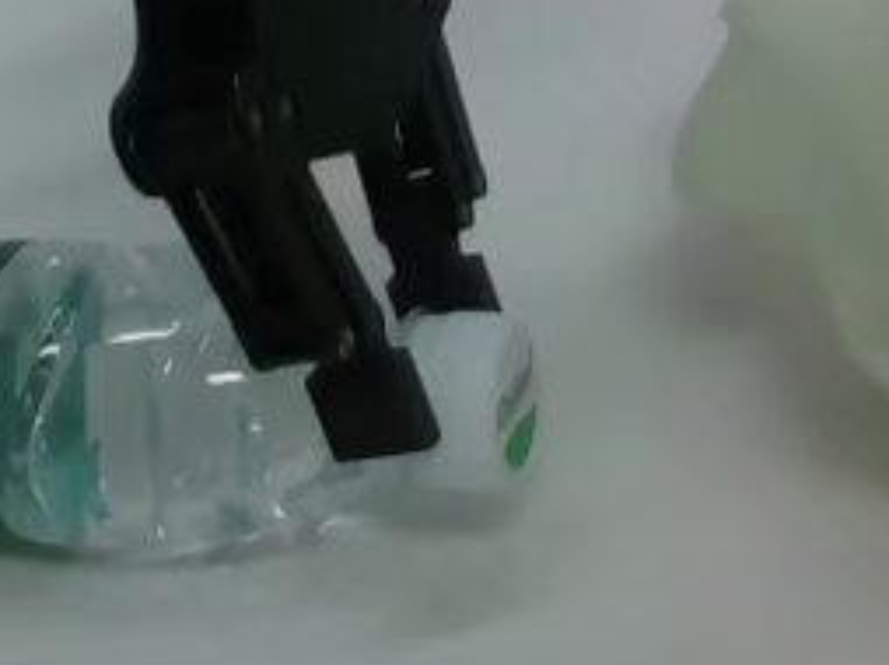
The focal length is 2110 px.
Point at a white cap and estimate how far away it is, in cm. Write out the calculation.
Position in the image: (477, 358)
Edges: (468, 312), (478, 497)
Size in the image = √((478 - 468)² + (497 - 312)²) = 185 px
Real size ≈ 3.4 cm
Distance = focal length × real size / size in the image = 2110 × 3.4 / 185 = 38.8 cm
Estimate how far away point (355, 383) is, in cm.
35.2
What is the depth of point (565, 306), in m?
0.470
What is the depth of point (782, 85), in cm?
44.1
